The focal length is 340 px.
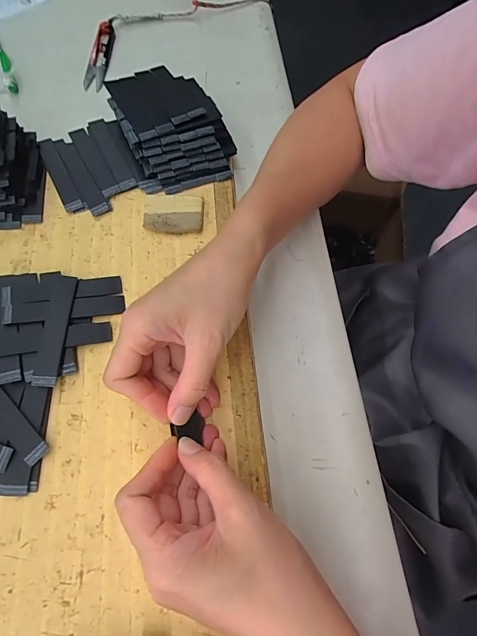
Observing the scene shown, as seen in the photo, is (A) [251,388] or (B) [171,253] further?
(B) [171,253]

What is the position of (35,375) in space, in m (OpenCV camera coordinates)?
(-0.153, 0.043, 0.249)

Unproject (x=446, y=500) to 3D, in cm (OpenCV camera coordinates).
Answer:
(19.6, 17.3, 32.6)

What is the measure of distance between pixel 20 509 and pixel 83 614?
3.11 inches

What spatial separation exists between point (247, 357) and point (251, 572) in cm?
14.6

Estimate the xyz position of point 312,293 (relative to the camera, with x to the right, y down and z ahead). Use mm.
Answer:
(66, -21, 310)

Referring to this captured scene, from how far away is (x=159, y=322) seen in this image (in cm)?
21.0

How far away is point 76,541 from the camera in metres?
0.221

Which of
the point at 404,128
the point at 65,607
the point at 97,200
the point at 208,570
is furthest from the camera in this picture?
the point at 97,200

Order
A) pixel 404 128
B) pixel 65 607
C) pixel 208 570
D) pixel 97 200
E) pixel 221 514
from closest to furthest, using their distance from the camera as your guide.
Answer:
pixel 208 570 < pixel 221 514 < pixel 65 607 < pixel 404 128 < pixel 97 200

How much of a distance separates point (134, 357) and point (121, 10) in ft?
1.819

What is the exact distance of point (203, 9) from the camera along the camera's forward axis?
1.471 ft

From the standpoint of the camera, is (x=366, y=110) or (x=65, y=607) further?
(x=366, y=110)

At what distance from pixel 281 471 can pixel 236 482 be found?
8.1 cm

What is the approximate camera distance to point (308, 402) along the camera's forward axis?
275 millimetres

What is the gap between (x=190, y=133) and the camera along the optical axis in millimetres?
326

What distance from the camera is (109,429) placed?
24.9cm

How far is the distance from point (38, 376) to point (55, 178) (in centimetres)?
19.8

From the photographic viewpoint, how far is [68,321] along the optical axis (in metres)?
0.269

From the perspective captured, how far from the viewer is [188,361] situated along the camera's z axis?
0.216 metres

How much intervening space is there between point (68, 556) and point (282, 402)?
7.22 inches

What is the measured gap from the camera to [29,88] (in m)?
0.401

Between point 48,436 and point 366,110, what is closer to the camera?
point 48,436
